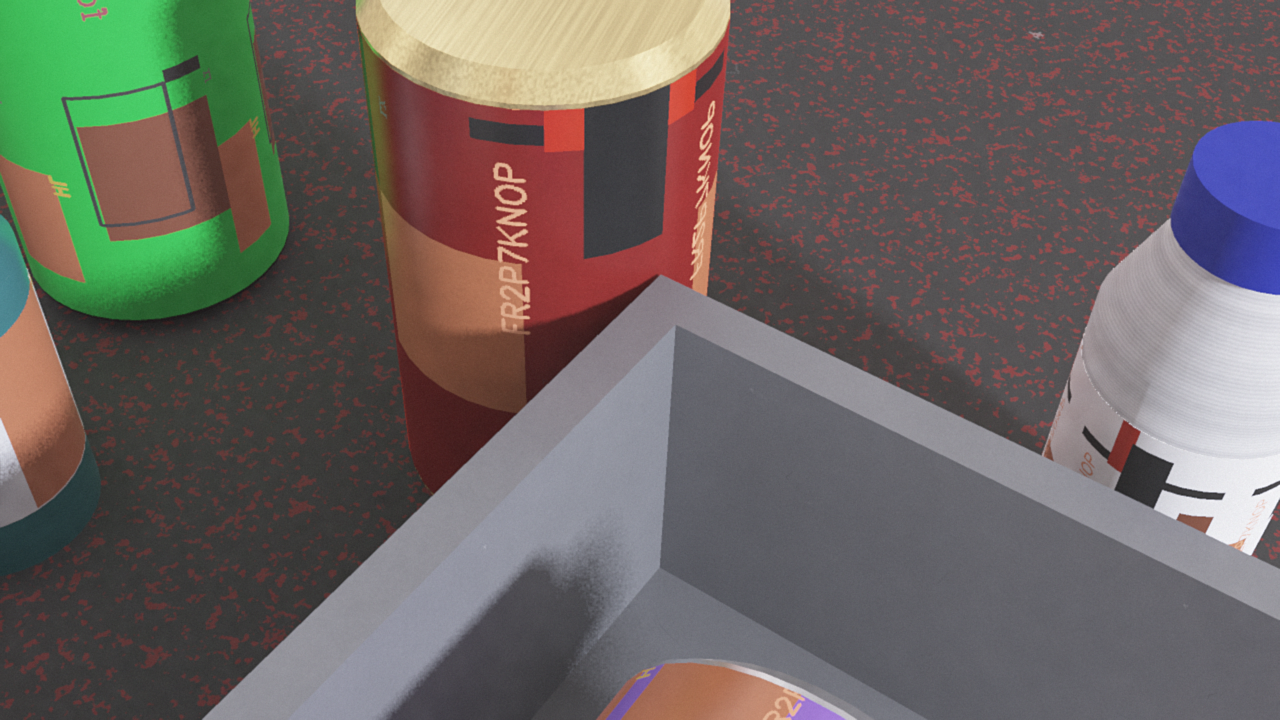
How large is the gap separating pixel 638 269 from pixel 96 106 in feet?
0.433

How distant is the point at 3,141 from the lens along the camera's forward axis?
0.327 m

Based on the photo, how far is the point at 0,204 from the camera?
0.395m

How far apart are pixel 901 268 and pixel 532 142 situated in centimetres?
17.3

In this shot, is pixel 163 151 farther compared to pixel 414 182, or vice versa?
pixel 163 151

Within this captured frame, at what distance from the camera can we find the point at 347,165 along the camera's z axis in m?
0.412

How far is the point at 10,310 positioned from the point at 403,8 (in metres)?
0.098

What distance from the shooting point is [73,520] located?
314 millimetres

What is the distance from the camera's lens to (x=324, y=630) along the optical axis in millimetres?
212

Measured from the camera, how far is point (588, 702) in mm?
287

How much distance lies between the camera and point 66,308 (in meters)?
0.367

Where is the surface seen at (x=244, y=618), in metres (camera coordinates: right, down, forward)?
(-0.082, 0.054, 0.303)

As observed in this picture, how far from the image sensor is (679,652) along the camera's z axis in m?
0.296

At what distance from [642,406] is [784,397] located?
0.087 feet

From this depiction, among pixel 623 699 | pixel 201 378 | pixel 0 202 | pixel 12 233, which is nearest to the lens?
pixel 623 699

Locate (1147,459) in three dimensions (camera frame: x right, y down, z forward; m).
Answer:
(0.091, 0.018, 0.261)

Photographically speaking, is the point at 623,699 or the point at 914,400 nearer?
the point at 623,699
